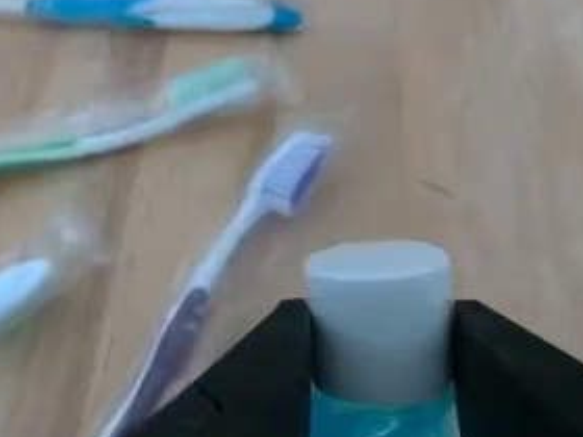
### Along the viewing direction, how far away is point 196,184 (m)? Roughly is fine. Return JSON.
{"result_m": 0.23}

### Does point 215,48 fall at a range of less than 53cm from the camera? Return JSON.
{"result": true}

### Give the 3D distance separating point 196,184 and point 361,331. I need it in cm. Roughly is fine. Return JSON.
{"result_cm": 15}

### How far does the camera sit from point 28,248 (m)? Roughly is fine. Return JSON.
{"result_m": 0.22}

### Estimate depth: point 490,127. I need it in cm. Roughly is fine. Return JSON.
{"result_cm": 23}

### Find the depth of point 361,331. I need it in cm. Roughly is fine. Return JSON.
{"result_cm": 9}

